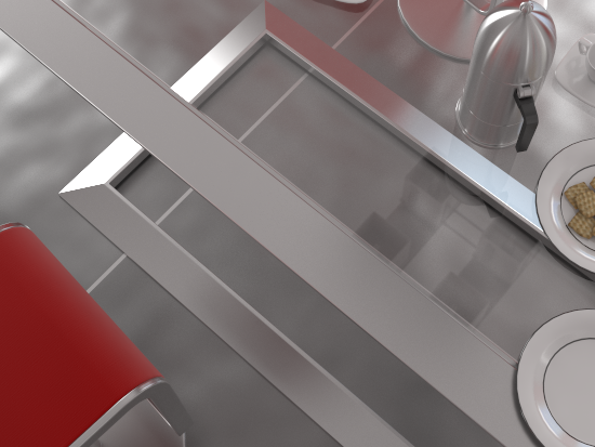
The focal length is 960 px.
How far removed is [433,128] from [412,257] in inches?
8.2

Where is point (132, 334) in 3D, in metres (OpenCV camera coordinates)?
(-0.40, 0.27, 2.36)

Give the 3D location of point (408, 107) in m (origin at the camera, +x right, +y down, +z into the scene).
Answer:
(0.17, -0.17, 1.44)

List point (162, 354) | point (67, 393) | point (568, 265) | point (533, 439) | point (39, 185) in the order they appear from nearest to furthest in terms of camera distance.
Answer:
point (533, 439)
point (568, 265)
point (67, 393)
point (162, 354)
point (39, 185)

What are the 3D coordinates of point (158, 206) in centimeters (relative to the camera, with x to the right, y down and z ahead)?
(-36, -5, 249)

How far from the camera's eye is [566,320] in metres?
1.29

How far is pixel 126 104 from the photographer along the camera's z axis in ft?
4.77

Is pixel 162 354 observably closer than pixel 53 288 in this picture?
No

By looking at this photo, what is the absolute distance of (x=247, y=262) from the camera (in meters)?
2.42

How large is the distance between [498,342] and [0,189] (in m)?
1.63

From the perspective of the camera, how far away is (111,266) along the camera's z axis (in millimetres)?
2426

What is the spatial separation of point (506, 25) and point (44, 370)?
0.91 meters

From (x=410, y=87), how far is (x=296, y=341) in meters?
1.03

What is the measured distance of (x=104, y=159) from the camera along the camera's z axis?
252cm

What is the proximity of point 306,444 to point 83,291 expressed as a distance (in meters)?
0.79

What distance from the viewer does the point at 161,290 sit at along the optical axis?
2397 mm

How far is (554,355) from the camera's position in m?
1.28

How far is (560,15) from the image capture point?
1.49 m

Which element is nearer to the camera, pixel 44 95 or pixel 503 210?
pixel 503 210

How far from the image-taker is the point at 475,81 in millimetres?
1289

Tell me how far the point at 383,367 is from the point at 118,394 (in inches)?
35.5

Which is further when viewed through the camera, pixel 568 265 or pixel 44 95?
pixel 44 95

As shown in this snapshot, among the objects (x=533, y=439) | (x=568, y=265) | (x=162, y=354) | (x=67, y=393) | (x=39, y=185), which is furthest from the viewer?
(x=39, y=185)
